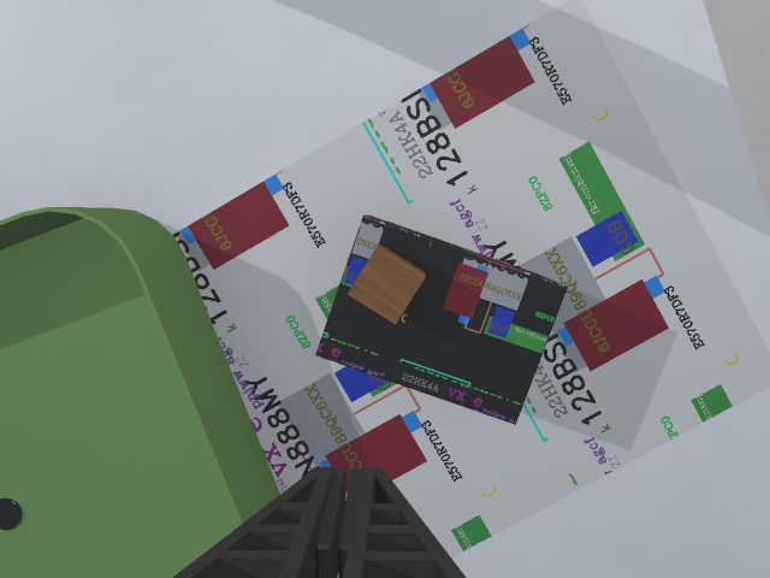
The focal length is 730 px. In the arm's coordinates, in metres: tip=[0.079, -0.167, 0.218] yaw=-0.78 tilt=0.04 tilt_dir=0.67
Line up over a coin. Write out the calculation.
Coin: pixel (10, 514)
Where the gripper would land: (380, 318)
Error right in the image ≈ -0.230 m
Error up in the image ≈ -0.129 m
Image right, in the arm's axes = (cos(yaw), sin(yaw)) = (cos(-0.78), sin(-0.78)) = (0.711, -0.703)
Image up, in the arm's axes = (-sin(yaw), cos(yaw)) = (0.703, 0.711)
Move = error right * image right + error up * image up = -0.230 * (0.711, -0.703) + (-0.129) * (0.703, 0.711) = (-0.254, 0.070) m
Goal = tip + move = (0.079, -0.167) + (-0.254, 0.070) = (-0.175, -0.097) m
Distance to move = sqrt((-0.254)^2 + 0.070^2) = 0.263 m
Already lined up (within 0.02 m)? 0.263 >= 0.02, so no
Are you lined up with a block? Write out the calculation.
Block: pixel (386, 283)
Where the gripper would land: (380, 318)
Error right in the image ≈ 0.004 m
Error up in the image ≈ 0.020 m
Image right, in the arm's axes = (cos(yaw), sin(yaw)) = (cos(-0.78), sin(-0.78)) = (0.711, -0.703)
Image up, in the arm's axes = (-sin(yaw), cos(yaw)) = (0.703, 0.711)
Move = error right * image right + error up * image up = 0.004 * (0.711, -0.703) + 0.020 * (0.703, 0.711) = (0.017, 0.011) m
Goal = tip + move = (0.079, -0.167) + (0.017, 0.011) = (0.096, -0.156) m
Distance to move = sqrt(0.017^2 + 0.011^2) = 0.02025 m
Lined up (within 0.02 m)? 0.02025 >= 0.02, so no
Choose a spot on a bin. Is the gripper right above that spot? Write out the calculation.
Bin: pixel (114, 402)
Where the gripper would land: (380, 318)
Error right in the image ≈ -0.163 m
Error up in the image ≈ -0.060 m
Image right, in the arm's axes = (cos(yaw), sin(yaw)) = (cos(-0.78), sin(-0.78)) = (0.711, -0.703)
Image up, in the arm's axes = (-sin(yaw), cos(yaw)) = (0.703, 0.711)
Move = error right * image right + error up * image up = -0.163 * (0.711, -0.703) + (-0.060) * (0.703, 0.711) = (-0.158, 0.072) m
Goal = tip + move = (0.079, -0.167) + (-0.158, 0.072) = (-0.079, -0.095) m
Distance to move = sqrt((-0.158)^2 + 0.072^2) = 0.174 m
Lined up (within 0.02 m)? 0.174 >= 0.02, so no
